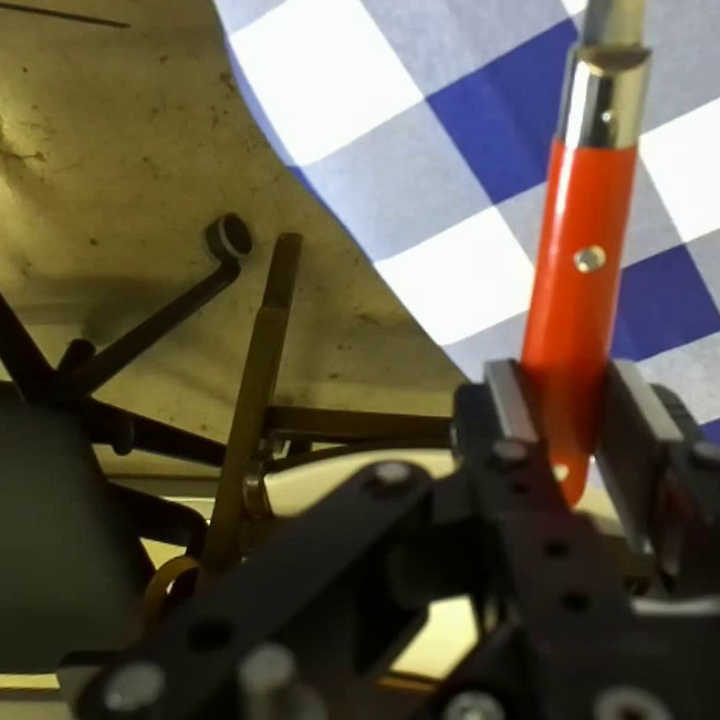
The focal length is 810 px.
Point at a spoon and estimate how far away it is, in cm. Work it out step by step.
Pixel: (588, 202)
Opposite edges: (546, 205), (628, 217)
Span in pixels = √((628 − 546)² + (217 − 205)²) = 83 px
Real span ≈ 1.4 cm
Depth = focal length × real span / span in pixels = 810 × 1.4 / 83 = 13.7 cm
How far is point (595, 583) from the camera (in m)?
0.09
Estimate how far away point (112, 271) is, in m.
1.33
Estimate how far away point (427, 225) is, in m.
0.26
